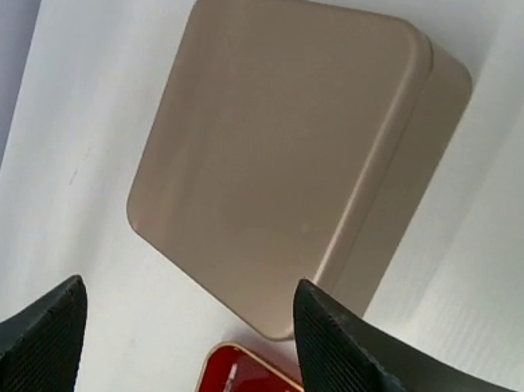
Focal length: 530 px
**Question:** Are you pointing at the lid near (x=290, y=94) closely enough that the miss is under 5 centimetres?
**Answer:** no

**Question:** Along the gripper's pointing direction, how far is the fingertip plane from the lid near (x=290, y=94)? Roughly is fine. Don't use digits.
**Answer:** seventeen centimetres

